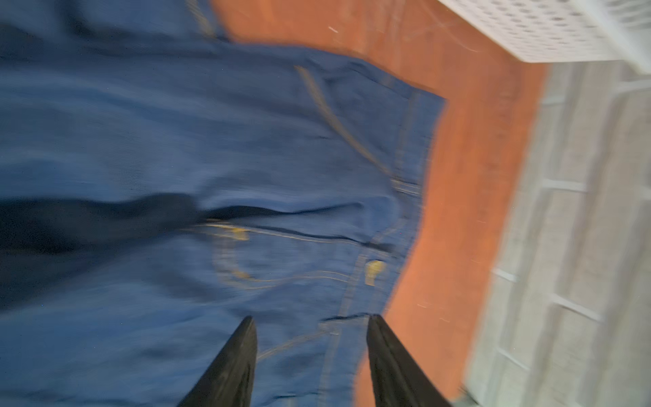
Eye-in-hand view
**Question:** Depth of the spot at x=181, y=185 from the viewer (inches)? Roughly is fine. Reply in plain English.
**Answer:** The z-distance from the camera to the spot at x=181, y=185 is 7 inches.

**Question:** How far does the camera sit from the spot at x=377, y=132 (inches)? Roughly is fine. Reply in plain English.
**Answer:** The spot at x=377, y=132 lies at roughly 9 inches from the camera.

**Question:** How far back from the lens is the white perforated basket near x=546, y=31 (inches)? Roughly is fine. Reply in plain English.
**Answer:** The white perforated basket near x=546, y=31 is at a depth of 9 inches.

**Question:** Guess how far the spot at x=278, y=129 is from the lens. [inches] Roughly is fine. Reply in plain English.
**Answer:** The distance from the camera to the spot at x=278, y=129 is 8 inches.

**Question:** In terms of distance from the camera, by what margin does the spot at x=527, y=259 exceed the spot at x=473, y=45 (inches)? Roughly is fine. Reply in plain English.
**Answer:** The depth of the spot at x=527, y=259 minus the depth of the spot at x=473, y=45 comes out to 4 inches.

**Question:** In terms of depth, which comes first from the camera: the spot at x=549, y=293 or the spot at x=206, y=156? Reply in plain English.
**Answer:** For the spot at x=549, y=293 versus the spot at x=206, y=156, closer to the camera is the spot at x=206, y=156.

